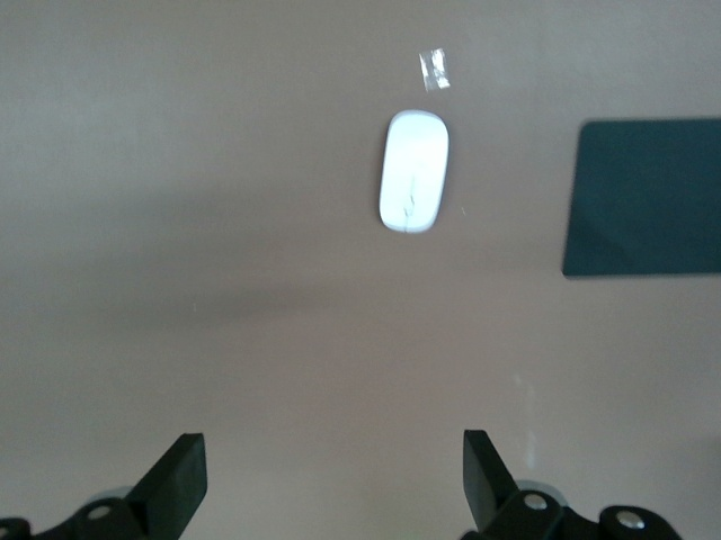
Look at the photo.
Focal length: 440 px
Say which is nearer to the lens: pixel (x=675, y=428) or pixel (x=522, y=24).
pixel (x=522, y=24)
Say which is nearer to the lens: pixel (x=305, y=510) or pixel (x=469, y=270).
pixel (x=469, y=270)
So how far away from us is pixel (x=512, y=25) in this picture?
0.391 m
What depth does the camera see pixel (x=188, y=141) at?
0.420 m
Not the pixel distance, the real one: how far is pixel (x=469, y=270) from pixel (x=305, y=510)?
0.382 m
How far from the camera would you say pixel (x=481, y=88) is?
0.408 m
